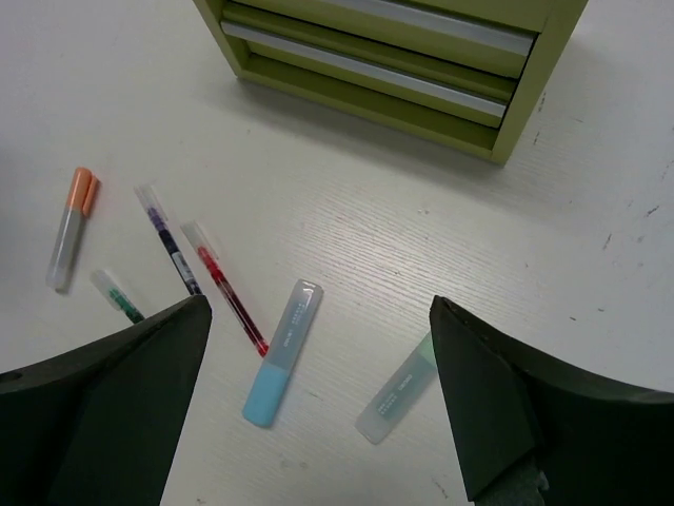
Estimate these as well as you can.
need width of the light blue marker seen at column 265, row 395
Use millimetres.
24 mm.
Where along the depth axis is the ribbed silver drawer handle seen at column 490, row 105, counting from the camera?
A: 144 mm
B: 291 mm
B: 291 mm
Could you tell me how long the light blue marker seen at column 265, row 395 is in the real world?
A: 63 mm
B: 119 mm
B: 119 mm
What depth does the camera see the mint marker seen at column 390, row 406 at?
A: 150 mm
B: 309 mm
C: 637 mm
B: 309 mm
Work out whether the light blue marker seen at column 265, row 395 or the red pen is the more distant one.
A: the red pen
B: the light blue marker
A: the red pen
